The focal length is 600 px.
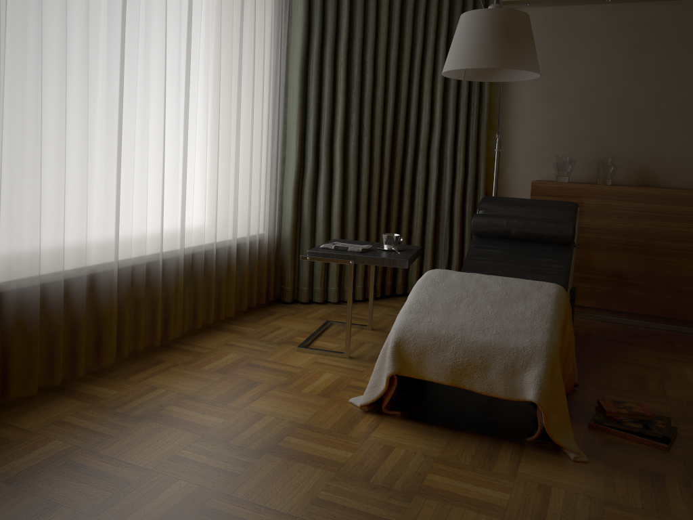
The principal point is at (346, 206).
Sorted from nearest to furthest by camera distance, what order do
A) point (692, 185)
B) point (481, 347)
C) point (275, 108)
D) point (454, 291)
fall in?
point (481, 347)
point (454, 291)
point (275, 108)
point (692, 185)

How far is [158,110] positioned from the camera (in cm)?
282

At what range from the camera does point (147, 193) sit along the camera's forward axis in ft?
9.21

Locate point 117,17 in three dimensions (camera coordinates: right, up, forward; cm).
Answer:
(-97, 79, 252)

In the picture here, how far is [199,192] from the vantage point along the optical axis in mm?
3161

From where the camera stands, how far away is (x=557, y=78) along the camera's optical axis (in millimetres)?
4392

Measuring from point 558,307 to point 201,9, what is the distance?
2211 millimetres

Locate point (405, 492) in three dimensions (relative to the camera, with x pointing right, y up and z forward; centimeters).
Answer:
(18, -87, 181)

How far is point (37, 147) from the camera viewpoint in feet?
7.25

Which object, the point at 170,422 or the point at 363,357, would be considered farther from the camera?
the point at 363,357

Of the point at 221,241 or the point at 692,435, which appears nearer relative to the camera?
the point at 692,435

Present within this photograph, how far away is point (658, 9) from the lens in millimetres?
4105

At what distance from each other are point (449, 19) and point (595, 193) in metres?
1.58

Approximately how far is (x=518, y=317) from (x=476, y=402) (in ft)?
1.58

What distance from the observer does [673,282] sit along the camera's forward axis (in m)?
3.77

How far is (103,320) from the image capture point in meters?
2.59

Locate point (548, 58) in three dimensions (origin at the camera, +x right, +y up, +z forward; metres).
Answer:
(1.49, 1.09, 4.41)

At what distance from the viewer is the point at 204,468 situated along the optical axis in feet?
6.18

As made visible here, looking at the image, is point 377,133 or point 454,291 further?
point 377,133

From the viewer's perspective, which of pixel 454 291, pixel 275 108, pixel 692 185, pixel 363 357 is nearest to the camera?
pixel 454 291

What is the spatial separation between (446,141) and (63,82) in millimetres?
2715

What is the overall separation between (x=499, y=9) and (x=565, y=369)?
5.08ft

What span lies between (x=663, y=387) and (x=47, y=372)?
271cm
